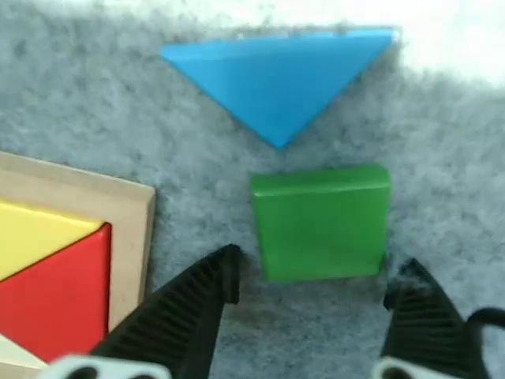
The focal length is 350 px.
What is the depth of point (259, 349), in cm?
14.5
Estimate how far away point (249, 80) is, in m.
0.076
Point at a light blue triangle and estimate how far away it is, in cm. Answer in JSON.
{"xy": [274, 82], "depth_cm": 7.6}
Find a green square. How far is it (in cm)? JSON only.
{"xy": [321, 227], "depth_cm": 9.6}
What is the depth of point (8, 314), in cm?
12.6
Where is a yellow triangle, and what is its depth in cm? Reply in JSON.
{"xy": [34, 233], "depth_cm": 10.3}
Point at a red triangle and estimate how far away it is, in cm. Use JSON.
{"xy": [55, 302], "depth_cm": 12.1}
